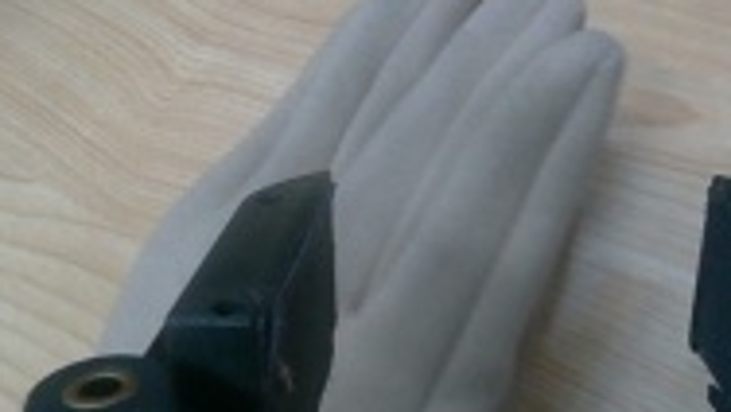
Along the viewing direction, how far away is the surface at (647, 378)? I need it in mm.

173 mm

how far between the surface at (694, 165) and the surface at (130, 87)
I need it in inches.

6.5 in

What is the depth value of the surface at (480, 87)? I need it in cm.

18.5 cm

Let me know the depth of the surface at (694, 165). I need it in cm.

19.6 cm

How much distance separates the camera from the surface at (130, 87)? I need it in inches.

10.4 in

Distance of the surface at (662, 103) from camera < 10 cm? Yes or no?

no

